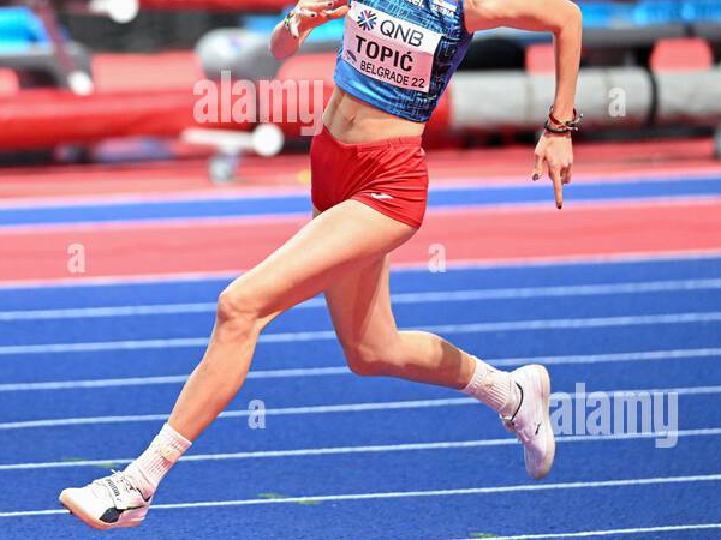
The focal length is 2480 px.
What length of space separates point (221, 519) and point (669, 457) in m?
1.47

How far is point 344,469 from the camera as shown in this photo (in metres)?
7.13

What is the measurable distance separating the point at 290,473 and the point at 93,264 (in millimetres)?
3704

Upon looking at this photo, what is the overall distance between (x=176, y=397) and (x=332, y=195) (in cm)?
233

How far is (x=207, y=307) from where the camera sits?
31.6 feet

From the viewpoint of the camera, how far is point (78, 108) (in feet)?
42.7

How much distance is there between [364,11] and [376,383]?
2.83 metres

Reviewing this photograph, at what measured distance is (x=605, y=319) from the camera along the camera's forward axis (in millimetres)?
9384

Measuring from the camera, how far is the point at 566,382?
323 inches

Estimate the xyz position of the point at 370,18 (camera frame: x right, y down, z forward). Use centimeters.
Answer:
(2, -59, 584)

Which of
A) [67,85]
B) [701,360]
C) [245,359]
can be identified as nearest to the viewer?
[245,359]

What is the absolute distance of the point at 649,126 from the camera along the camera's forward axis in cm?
1383

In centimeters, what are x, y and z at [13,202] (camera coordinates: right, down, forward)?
(-174, -34, 1237)

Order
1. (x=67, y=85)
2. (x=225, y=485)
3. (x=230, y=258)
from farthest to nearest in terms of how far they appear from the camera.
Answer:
(x=67, y=85) > (x=230, y=258) > (x=225, y=485)

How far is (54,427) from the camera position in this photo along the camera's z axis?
25.0ft

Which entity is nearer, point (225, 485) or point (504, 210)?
point (225, 485)

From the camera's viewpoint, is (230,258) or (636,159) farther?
(636,159)

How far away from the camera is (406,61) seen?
5.81 meters

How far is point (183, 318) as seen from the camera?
30.9ft

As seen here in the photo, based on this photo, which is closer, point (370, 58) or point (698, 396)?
point (370, 58)

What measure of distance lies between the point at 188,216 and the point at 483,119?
215 cm

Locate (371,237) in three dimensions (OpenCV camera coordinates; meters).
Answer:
(0.03, -0.08, 5.77)

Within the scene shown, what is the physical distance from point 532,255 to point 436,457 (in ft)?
11.8
